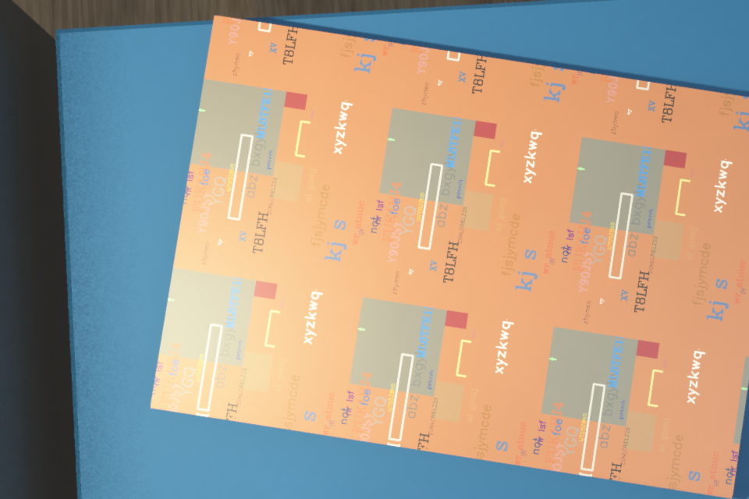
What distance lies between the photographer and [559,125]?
536 mm

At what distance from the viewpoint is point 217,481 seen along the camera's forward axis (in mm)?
541

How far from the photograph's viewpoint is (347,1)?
4.264 feet

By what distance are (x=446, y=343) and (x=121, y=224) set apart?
0.434ft

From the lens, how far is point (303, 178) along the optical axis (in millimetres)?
535

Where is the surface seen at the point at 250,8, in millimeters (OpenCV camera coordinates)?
(-113, -220, 1299)

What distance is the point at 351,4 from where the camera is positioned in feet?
4.26

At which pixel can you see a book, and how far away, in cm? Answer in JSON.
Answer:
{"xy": [464, 258], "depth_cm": 53.3}

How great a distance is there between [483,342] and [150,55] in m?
0.17

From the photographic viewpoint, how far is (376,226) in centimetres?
53.4

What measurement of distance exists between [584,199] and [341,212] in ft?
0.30

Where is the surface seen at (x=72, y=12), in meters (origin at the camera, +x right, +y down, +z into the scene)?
(-0.275, -0.216, 1.299)

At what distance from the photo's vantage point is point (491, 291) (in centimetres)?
53.2

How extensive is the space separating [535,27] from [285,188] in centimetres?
11.5

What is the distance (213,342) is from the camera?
0.53 m
